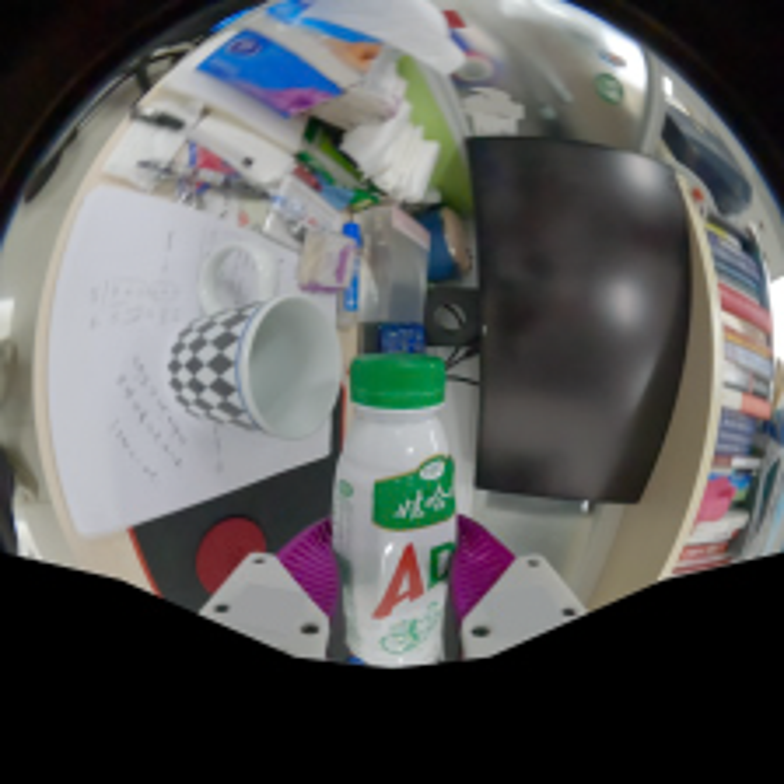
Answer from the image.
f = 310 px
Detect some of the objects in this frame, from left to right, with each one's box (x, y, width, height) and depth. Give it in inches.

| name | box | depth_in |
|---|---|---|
| black mat | [136, 406, 207, 206] | 11.3 |
| checkered paper cup | [168, 298, 172, 140] | 7.7 |
| clear plastic box | [357, 206, 73, 116] | 14.0 |
| black monitor | [469, 136, 221, 368] | 12.2 |

